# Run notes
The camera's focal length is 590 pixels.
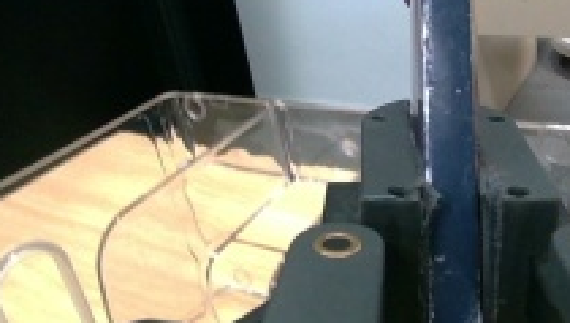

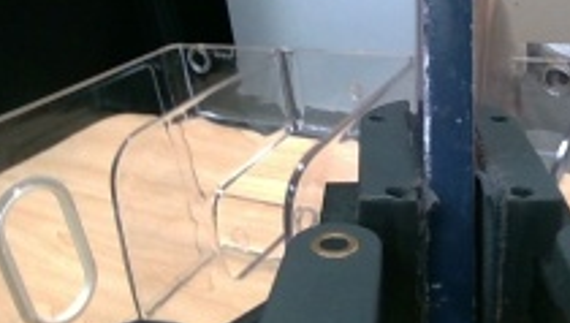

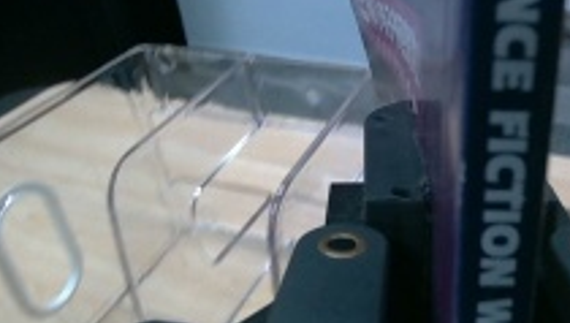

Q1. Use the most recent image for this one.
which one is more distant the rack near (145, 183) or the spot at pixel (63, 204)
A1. The spot at pixel (63, 204) is more distant.

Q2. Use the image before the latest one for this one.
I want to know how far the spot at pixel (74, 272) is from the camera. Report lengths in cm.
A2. The camera is 33 cm from the spot at pixel (74, 272).

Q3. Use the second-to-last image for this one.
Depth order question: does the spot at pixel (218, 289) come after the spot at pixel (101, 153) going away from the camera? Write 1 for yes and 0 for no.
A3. 1

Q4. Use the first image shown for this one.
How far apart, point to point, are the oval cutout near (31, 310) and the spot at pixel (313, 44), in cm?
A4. It comes to 157 cm.

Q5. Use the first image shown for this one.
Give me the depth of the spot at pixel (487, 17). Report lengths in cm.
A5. The spot at pixel (487, 17) sits about 142 cm away.

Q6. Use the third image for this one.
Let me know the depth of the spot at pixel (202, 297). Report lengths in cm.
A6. The spot at pixel (202, 297) sits about 39 cm away.

